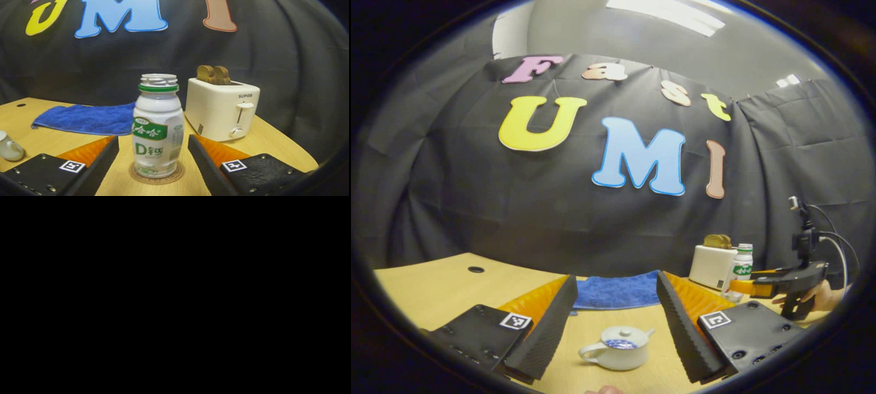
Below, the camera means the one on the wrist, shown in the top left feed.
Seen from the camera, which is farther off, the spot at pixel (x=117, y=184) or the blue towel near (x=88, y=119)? The blue towel near (x=88, y=119).
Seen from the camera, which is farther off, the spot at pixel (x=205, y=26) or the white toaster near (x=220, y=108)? The spot at pixel (x=205, y=26).
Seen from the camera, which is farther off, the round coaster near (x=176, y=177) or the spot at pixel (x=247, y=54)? The spot at pixel (x=247, y=54).
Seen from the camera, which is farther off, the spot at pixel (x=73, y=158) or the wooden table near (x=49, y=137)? The wooden table near (x=49, y=137).
